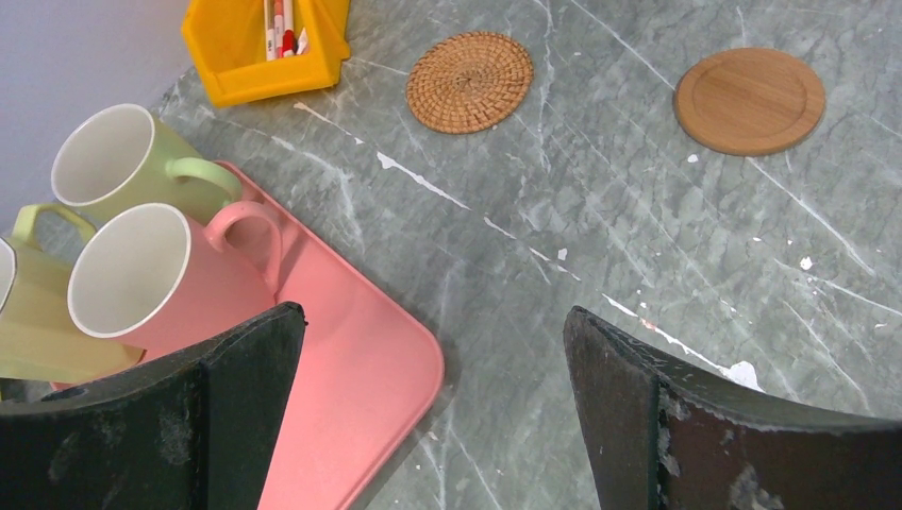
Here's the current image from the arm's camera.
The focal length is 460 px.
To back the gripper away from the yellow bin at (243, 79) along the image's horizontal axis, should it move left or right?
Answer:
right
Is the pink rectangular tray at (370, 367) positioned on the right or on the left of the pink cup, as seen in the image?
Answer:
right
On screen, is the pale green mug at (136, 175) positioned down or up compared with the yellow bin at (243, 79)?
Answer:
down
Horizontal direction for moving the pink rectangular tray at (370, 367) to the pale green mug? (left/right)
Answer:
left
